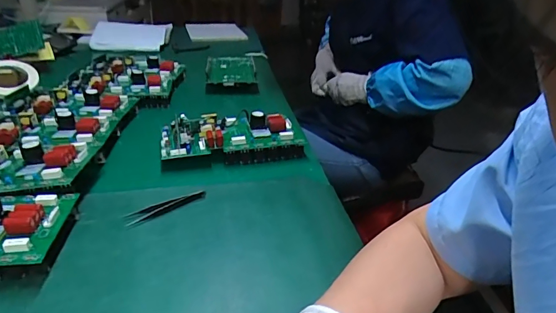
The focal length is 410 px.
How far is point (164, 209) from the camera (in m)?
0.529
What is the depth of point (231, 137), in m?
0.661
